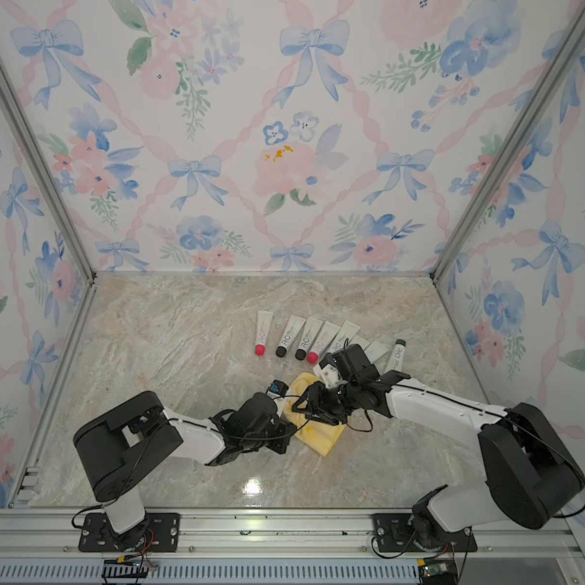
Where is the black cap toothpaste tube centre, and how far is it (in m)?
(312, 326), 1.085 m
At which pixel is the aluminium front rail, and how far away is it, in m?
(342, 539), 0.772 m
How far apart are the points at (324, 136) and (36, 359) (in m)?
0.940
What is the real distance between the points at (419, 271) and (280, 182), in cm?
61.5
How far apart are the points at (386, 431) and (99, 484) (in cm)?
69.9
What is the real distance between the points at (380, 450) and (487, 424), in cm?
42.9
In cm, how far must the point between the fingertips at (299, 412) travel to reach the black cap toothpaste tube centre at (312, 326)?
30.1
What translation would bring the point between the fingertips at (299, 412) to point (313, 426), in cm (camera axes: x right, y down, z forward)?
3.5, 3.4, 0.0
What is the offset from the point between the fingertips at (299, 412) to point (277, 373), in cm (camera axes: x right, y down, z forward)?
-4.0, -7.1, 13.2
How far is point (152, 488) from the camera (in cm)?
81.3
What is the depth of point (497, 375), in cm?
98.6
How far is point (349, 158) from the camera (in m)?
0.958
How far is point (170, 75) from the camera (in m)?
0.814
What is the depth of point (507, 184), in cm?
95.3
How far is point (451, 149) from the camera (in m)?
0.938
